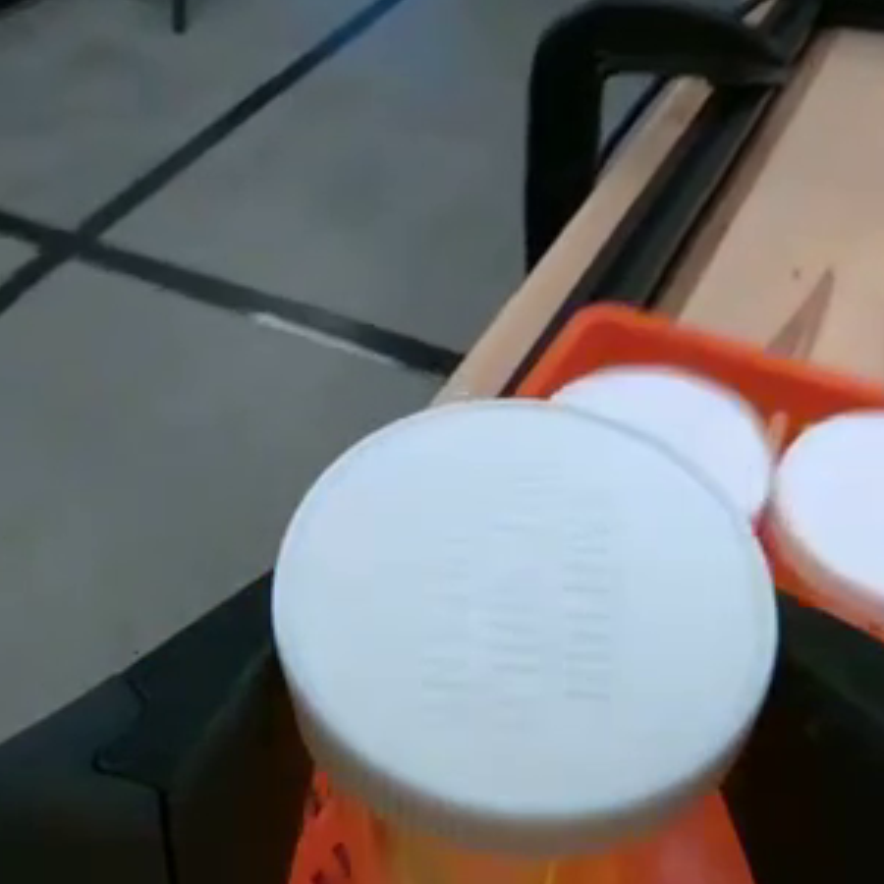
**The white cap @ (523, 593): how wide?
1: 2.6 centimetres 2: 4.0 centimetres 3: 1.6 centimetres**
2

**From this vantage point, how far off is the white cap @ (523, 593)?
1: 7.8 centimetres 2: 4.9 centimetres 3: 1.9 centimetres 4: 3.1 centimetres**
1

